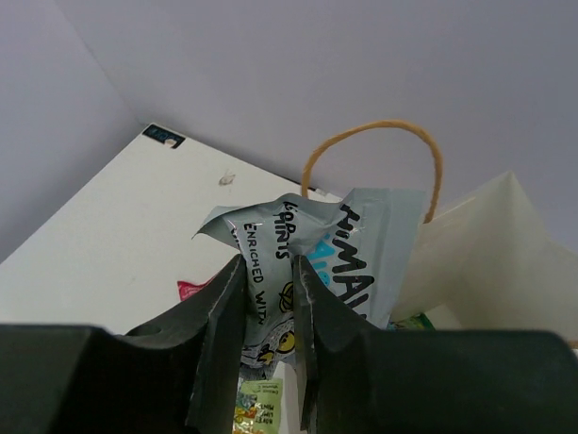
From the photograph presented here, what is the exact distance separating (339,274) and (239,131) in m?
0.516

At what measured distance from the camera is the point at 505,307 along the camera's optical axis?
1.033 feet

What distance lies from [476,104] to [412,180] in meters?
0.145

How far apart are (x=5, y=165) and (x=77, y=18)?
285 millimetres

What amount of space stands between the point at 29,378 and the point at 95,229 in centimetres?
71.0

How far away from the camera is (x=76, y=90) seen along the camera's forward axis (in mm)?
695

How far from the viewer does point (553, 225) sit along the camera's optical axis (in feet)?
1.277

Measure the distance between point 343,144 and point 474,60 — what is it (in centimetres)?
21.0

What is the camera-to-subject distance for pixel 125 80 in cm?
71.1

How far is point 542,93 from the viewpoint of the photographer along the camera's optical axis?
0.294 metres

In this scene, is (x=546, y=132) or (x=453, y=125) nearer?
(x=546, y=132)

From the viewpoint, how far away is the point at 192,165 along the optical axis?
0.705m

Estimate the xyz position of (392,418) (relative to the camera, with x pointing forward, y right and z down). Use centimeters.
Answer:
(2.9, 0.8, 1.6)

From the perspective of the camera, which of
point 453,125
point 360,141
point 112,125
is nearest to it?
point 453,125

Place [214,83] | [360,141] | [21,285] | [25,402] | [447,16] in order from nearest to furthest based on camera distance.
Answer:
1. [25,402]
2. [447,16]
3. [360,141]
4. [214,83]
5. [21,285]

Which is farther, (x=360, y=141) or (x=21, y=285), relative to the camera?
(x=21, y=285)

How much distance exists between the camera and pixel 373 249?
157 millimetres

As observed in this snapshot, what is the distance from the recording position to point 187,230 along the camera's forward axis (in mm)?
620

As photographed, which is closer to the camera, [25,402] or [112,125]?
[25,402]

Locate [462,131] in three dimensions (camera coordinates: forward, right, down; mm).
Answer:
(367, 173, -85)

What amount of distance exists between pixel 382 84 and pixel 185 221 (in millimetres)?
398

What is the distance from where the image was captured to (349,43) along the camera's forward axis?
36.8 cm

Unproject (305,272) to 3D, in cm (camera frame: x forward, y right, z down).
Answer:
(12.2, 0.5, 1.8)
